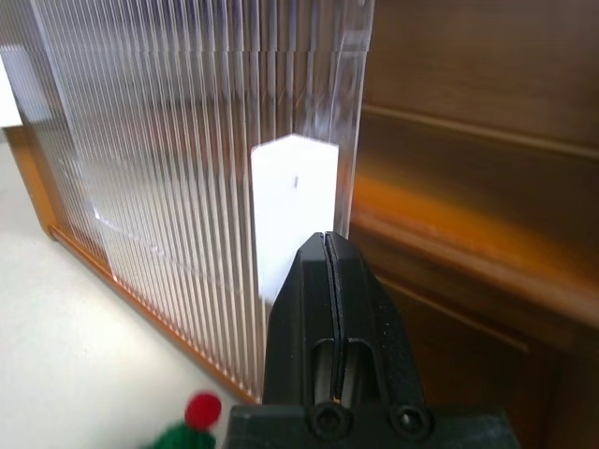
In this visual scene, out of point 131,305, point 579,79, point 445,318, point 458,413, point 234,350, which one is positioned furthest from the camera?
point 131,305

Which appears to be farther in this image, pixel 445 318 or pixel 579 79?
pixel 445 318

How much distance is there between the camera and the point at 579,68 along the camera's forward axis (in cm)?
9.1

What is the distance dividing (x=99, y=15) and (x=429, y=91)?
0.18 m

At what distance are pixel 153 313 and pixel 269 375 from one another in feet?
0.90

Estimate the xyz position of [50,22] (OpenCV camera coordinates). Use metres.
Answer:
(-0.150, -0.123, 0.223)

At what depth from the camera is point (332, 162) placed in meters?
0.11

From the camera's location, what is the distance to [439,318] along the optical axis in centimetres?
13.5

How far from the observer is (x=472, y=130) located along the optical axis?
111mm

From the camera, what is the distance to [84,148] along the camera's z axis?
0.830ft

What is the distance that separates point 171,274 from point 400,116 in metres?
0.19

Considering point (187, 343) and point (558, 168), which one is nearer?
point (558, 168)

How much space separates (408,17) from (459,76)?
2.3cm

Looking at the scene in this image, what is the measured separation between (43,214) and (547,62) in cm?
48.3

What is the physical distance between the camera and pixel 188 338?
0.28m

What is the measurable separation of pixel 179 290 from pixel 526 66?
23.3 centimetres

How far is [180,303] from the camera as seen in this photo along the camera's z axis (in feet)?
0.88

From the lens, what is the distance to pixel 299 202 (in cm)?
11.7

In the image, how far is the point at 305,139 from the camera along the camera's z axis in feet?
0.36

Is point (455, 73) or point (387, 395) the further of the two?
point (455, 73)

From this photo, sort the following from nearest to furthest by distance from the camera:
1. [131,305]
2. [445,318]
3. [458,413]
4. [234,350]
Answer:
[458,413]
[445,318]
[234,350]
[131,305]

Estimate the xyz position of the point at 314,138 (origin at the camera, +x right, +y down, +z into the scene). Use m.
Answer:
(0.006, -0.025, 0.108)

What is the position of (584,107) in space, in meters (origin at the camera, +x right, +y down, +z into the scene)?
(0.074, -0.030, 0.093)
